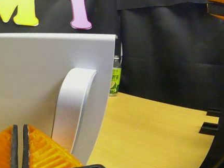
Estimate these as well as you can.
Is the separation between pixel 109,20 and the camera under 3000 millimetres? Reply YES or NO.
YES
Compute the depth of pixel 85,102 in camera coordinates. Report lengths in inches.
4.8 inches
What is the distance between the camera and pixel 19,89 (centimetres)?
14.2 centimetres
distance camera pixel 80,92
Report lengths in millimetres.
122 millimetres
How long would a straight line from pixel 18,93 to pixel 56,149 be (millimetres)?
80 millimetres
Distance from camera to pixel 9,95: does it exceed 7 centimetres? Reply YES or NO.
YES
